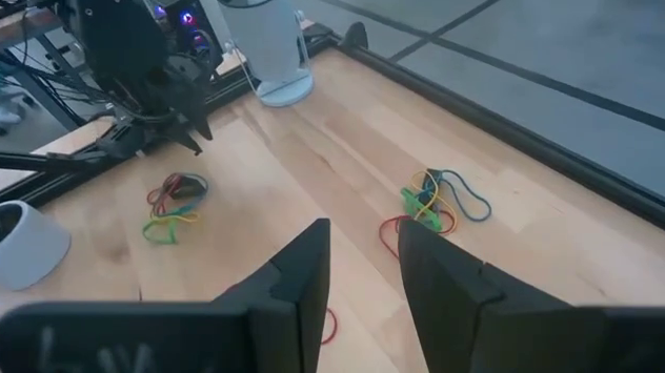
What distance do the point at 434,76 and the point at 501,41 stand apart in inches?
20.85

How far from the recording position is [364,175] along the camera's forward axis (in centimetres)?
45.4

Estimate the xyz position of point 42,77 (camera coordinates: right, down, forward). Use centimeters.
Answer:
(-130.7, -49.3, 151.1)

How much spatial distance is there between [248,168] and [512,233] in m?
0.357

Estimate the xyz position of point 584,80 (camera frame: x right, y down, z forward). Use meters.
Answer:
(1.296, -0.546, 1.740)

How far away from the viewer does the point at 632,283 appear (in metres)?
0.307

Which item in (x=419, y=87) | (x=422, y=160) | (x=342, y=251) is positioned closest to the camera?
(x=342, y=251)

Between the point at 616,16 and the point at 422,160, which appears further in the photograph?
the point at 616,16

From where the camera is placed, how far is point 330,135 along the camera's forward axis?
519mm

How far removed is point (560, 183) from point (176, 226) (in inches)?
18.99

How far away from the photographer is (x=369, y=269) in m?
0.368

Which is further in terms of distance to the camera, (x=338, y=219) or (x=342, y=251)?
(x=338, y=219)

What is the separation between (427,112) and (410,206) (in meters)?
0.176

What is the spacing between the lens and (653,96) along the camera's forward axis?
1.585m

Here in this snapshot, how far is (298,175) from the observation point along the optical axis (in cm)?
47.9

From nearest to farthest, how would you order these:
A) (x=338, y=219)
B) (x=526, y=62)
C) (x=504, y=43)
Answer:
(x=338, y=219) → (x=526, y=62) → (x=504, y=43)

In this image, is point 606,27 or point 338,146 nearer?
point 338,146

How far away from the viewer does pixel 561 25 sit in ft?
6.849

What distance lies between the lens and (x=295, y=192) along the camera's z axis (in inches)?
18.09

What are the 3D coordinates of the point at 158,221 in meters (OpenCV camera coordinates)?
(-0.243, 0.048, 0.472)

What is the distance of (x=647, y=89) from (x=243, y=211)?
205.3cm

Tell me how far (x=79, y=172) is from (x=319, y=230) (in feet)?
2.036

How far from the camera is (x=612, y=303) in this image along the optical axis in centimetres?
30.1
